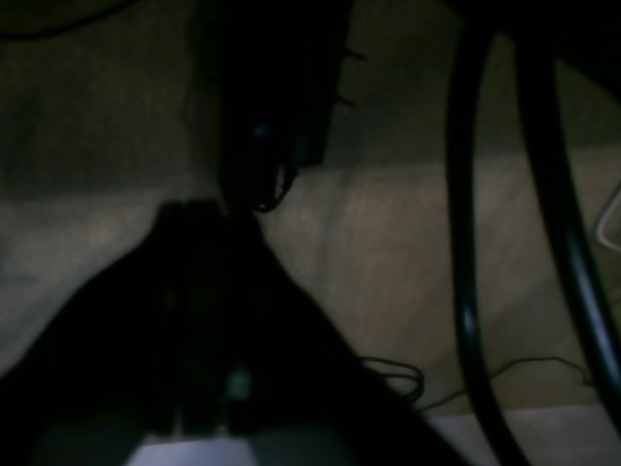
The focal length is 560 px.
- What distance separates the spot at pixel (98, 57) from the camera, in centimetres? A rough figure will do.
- 45 cm.
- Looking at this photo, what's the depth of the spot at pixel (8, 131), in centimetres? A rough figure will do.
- 47 cm.
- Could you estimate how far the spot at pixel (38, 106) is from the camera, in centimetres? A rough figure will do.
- 47 cm.
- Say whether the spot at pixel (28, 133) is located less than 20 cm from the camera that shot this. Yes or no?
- No.
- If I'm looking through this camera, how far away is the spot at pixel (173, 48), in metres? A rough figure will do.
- 0.46 m.
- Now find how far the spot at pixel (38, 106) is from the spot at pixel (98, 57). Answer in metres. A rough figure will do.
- 0.07 m.
